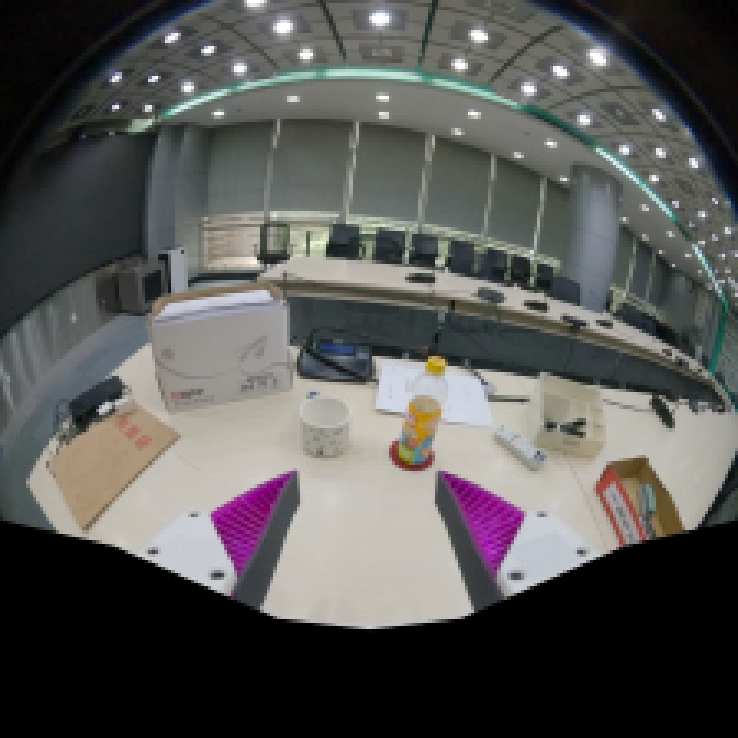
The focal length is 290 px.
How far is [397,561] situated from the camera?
0.351 meters

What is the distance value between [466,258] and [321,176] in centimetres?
293.2

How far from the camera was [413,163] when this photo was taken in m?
4.194

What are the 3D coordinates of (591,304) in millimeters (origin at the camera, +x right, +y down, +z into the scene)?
(3434, -981, 3373)

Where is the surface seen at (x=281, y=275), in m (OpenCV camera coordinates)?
(-0.597, -0.634, 1.831)

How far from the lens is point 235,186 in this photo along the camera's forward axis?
3.919 meters

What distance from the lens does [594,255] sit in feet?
9.957

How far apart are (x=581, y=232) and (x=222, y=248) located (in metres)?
6.118

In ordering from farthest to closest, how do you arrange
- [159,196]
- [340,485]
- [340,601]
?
1. [159,196]
2. [340,485]
3. [340,601]

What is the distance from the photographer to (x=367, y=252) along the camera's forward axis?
4840 mm

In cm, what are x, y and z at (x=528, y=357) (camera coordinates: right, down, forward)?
(146.0, -9.8, 235.7)

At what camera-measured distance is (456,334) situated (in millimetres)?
2426

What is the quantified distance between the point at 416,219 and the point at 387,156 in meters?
1.340

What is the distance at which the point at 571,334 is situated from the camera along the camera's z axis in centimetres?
178.0

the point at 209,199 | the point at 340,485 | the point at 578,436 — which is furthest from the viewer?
the point at 209,199

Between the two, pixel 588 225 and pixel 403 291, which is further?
pixel 588 225

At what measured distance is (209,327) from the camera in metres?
0.513

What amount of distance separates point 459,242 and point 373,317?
3.193m

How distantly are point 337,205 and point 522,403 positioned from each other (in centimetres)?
486.2

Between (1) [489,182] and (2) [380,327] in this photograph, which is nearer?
(2) [380,327]

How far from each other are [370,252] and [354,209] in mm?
857

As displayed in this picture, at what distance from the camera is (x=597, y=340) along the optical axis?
177.8 centimetres

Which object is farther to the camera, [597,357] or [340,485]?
[597,357]
